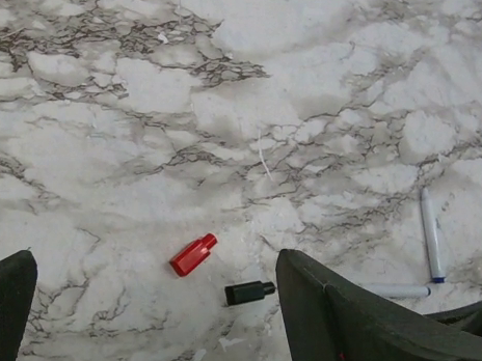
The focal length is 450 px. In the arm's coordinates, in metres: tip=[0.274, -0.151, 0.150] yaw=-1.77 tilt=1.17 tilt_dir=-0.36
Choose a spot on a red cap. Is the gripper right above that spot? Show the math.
Red cap: at (190, 257)
Spot straight below the gripper: (82, 290)
Offset right in the image ≈ 0.066 m
Offset up in the image ≈ 0.021 m
Image right, in the arm's axes = (cos(yaw), sin(yaw)) = (cos(-1.77), sin(-1.77)) = (-0.198, -0.980)
Image up, in the arm's axes = (-sin(yaw), cos(yaw)) = (0.980, -0.198)
Move = offset right × image right + offset up × image up = 0.066 × (-0.198, -0.980) + 0.021 × (0.980, -0.198) = (0.008, -0.069) m
Goal = tip + move = (0.274, -0.151) + (0.008, -0.069) = (0.282, -0.220) m
Distance to move = √(0.008² + (-0.069)²) = 0.069 m
Lined up (within 0.02 m)? 0.069 ≥ 0.02, so no
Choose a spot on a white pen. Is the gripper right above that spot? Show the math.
White pen: at (431, 237)
Spot straight below the gripper: (82, 290)
Offset right in the image ≈ 0.293 m
Offset up in the image ≈ 0.050 m
Image right, in the arm's axes = (cos(yaw), sin(yaw)) = (cos(-1.77), sin(-1.77)) = (-0.198, -0.980)
Image up, in the arm's axes = (-sin(yaw), cos(yaw)) = (0.980, -0.198)
Move = offset right × image right + offset up × image up = 0.293 × (-0.198, -0.980) + 0.050 × (0.980, -0.198) = (-0.009, -0.297) m
Goal = tip + move = (0.274, -0.151) + (-0.009, -0.297) = (0.265, -0.448) m
Distance to move = √((-0.009)² + (-0.297)²) = 0.297 m
Lined up (within 0.02 m)? 0.297 ≥ 0.02, so no
